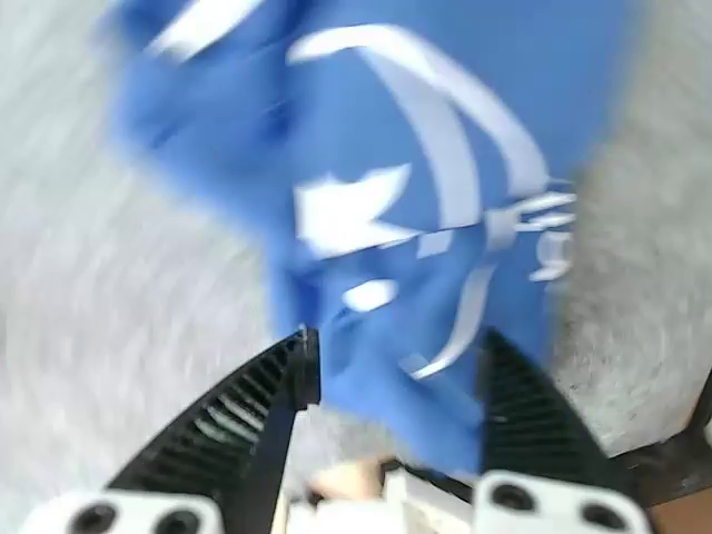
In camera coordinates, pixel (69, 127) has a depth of 18.8 centimeters.
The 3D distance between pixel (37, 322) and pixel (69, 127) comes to 8.8 centimeters.
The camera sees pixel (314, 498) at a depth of 26.6 centimeters.
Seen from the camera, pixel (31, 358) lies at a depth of 22.5 centimeters.
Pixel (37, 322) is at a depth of 21.9 centimeters.
